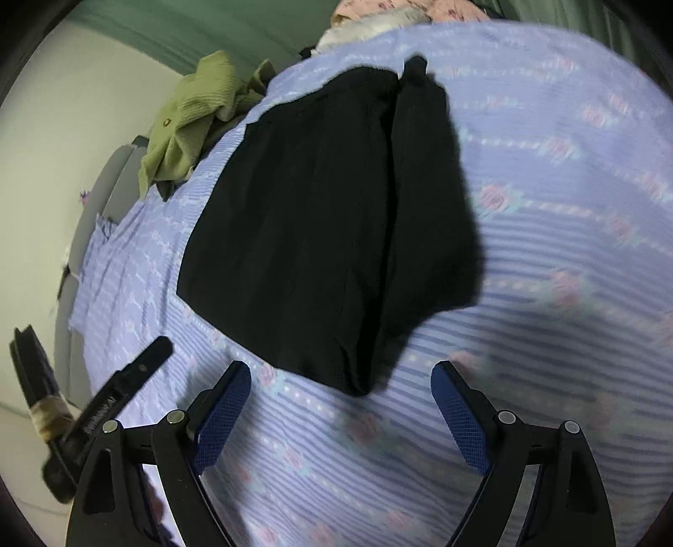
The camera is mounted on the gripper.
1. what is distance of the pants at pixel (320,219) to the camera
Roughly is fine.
roughly 0.17 meters
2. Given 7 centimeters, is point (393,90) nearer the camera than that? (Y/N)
N
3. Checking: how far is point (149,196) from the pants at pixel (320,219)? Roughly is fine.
roughly 1.20 meters
